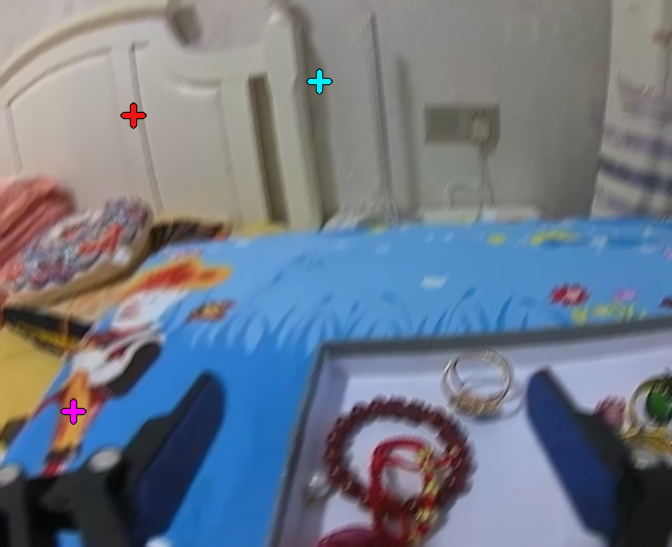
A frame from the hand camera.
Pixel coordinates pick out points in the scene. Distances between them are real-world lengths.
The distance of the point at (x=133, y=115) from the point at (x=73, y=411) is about 89.3 cm.
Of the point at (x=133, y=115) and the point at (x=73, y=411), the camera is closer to the point at (x=73, y=411).
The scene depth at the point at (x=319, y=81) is 84.3 cm.
